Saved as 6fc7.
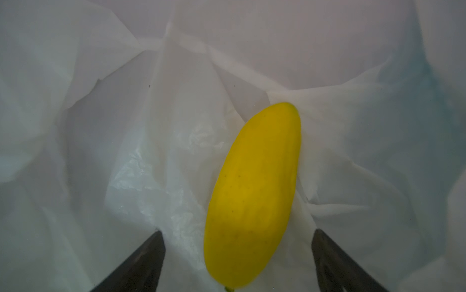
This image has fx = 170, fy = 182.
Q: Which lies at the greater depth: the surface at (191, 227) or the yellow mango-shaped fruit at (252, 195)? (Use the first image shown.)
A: surface at (191, 227)
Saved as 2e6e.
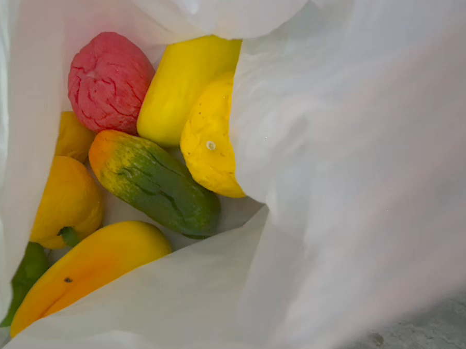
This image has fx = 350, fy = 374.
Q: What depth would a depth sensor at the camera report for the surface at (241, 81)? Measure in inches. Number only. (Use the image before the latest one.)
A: 7.3
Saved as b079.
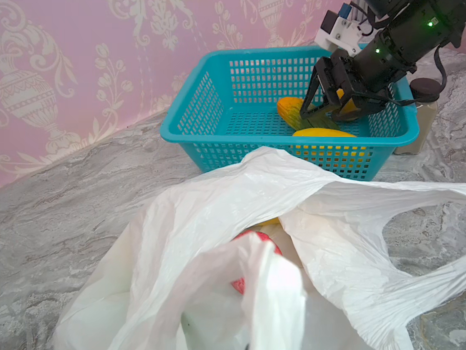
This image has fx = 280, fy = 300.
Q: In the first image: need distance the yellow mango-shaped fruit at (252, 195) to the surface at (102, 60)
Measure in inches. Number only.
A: 9.0
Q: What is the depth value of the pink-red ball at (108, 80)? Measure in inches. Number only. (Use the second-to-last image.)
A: 10.4
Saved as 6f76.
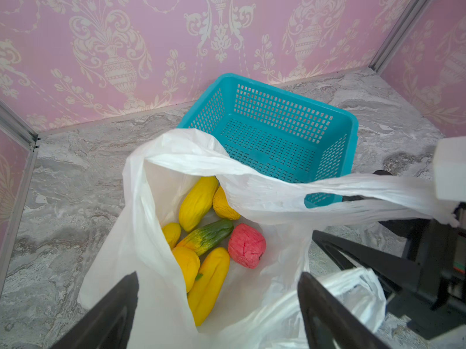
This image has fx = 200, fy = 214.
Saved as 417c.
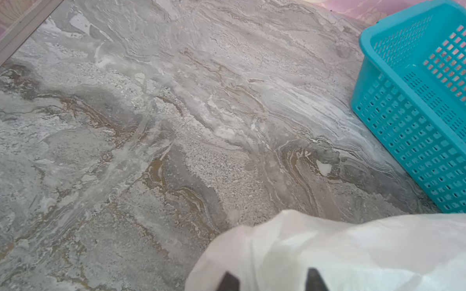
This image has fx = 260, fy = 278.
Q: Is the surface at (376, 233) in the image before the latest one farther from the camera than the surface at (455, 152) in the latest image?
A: Yes
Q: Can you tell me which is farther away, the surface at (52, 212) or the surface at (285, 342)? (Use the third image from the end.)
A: surface at (52, 212)
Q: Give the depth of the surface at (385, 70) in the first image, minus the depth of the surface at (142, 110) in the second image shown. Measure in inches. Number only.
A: -3.6
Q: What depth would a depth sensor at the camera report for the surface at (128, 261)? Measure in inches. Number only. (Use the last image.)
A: 10.0
